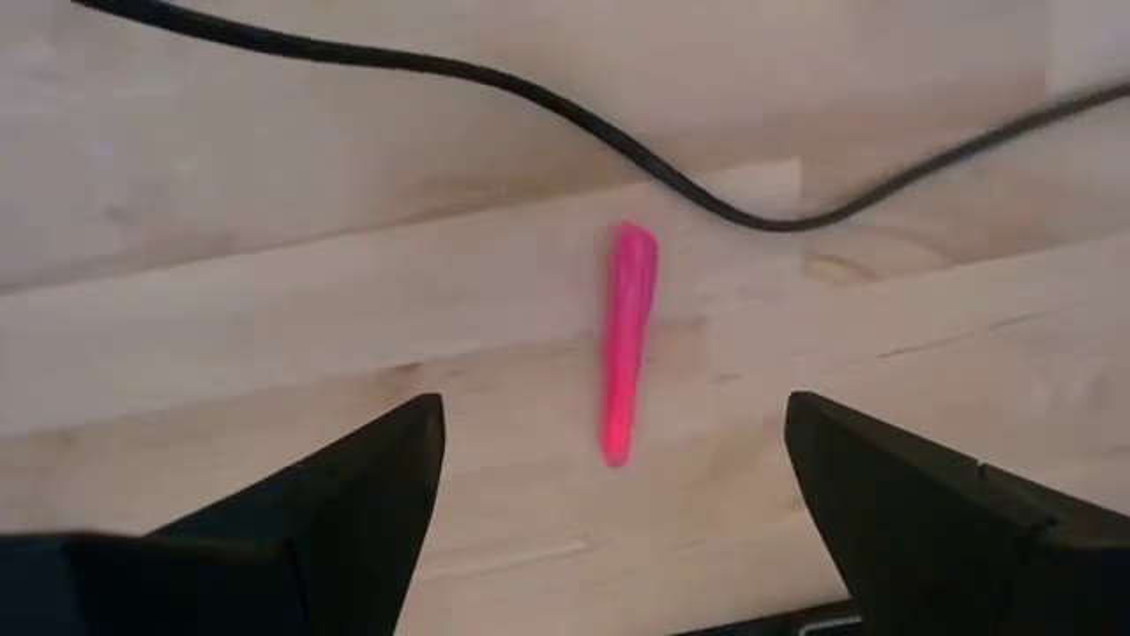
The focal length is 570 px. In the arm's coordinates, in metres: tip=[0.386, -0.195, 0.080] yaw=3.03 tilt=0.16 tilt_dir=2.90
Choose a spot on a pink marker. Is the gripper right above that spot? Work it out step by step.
Pink marker: at (629, 336)
Where the gripper would land: (559, 288)
Gap right in the image ≈ 0.022 m
Gap up in the image ≈ -0.015 m
Image right, in the arm's axes = (cos(yaw), sin(yaw)) = (cos(3.03), sin(3.03)) = (-0.994, 0.111)
Image up, in the arm's axes = (-sin(yaw), cos(yaw)) = (-0.111, -0.994)
Move = gap right × image right + gap up × image up = 0.022 × (-0.994, 0.111) + (-0.015) × (-0.111, -0.994) = (-0.020, 0.017) m
New position = tip + move = (0.386, -0.195) + (-0.020, 0.017) = (0.366, -0.178) m
Length of the move = √((-0.020)² + 0.017²) = 0.026 m
Lined up (within 0.02 m)? 0.026 ≥ 0.02, so no
